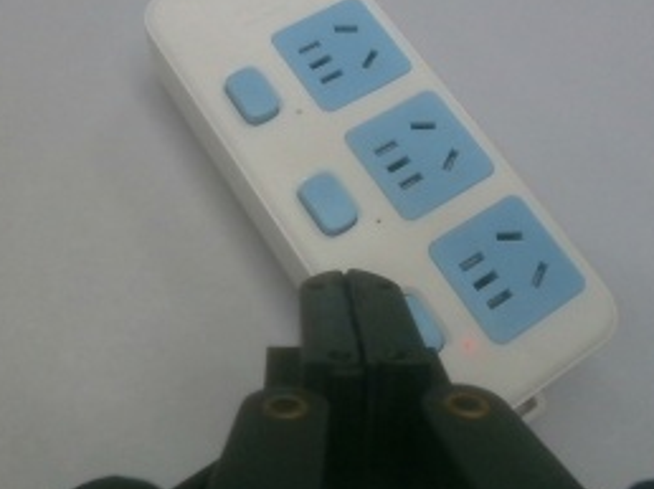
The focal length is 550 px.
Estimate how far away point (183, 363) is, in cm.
16.9
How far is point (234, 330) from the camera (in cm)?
17.3
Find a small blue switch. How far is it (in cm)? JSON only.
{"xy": [249, 92], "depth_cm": 16.3}
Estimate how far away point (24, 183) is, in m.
0.183
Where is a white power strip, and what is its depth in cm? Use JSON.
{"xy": [376, 186], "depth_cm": 15.7}
